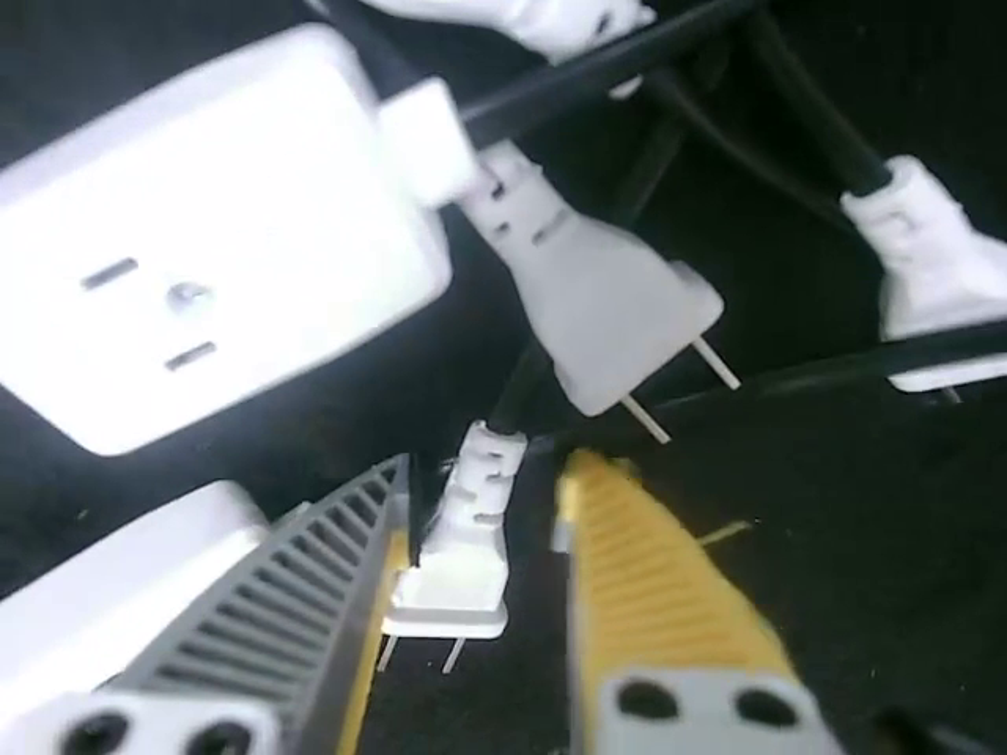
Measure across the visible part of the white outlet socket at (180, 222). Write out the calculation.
Real size ≈ 3.3 cm
Edges: (123, 108), (263, 388)
Size in pixels = √((263 - 123)² + (388 - 108)²) = 313 px
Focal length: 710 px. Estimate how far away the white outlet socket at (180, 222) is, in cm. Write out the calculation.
Distance from the camera = focal length · real size / size in pixels = 710 · 3.3 / 313 = 7.5 cm
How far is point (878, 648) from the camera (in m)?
0.170
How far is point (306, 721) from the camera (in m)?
0.074
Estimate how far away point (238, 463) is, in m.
0.115
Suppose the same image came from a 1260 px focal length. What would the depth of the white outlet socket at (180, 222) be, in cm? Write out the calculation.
Distance from the camera = focal length · real size / size in pixels = 1260 · 3.3 / 313 = 13.3 cm
